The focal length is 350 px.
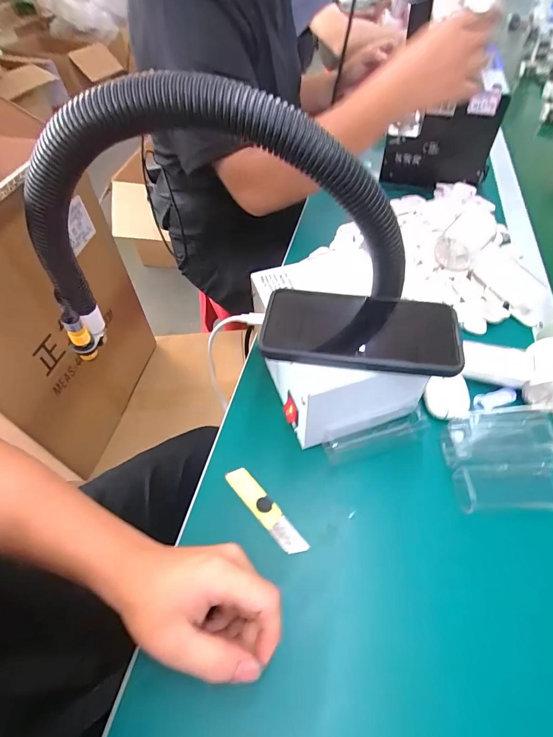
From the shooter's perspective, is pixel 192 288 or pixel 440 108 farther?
pixel 192 288

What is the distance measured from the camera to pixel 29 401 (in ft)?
1.663

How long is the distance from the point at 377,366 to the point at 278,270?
0.151m

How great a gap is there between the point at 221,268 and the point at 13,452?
0.645 meters

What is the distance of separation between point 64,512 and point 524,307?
21.82 inches

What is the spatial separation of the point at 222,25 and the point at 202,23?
0.032 m

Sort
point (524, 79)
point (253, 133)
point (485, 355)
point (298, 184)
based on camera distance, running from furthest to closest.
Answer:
point (524, 79)
point (298, 184)
point (485, 355)
point (253, 133)

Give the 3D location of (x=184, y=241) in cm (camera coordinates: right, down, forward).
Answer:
(-20.5, -28.1, 82.4)

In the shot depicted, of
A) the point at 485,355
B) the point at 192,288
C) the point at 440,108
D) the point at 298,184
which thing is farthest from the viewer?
the point at 192,288

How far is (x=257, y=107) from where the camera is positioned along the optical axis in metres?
0.223

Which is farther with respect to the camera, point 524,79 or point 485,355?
point 524,79

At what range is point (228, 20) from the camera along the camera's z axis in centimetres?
52.9

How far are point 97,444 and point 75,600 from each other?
32.2 centimetres

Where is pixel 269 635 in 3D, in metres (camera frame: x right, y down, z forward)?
(-0.004, 0.169, 0.212)

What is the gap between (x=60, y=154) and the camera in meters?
0.263

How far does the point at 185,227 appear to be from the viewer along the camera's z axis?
0.800 m

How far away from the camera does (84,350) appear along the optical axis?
39.7cm

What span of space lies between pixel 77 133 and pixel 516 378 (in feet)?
1.424

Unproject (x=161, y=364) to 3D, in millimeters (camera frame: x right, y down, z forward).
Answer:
(-269, -5, 846)

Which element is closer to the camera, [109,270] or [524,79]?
[109,270]

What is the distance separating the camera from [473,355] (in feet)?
1.265

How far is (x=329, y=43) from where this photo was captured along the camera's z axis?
1111 millimetres

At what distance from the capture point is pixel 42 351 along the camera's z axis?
0.516m
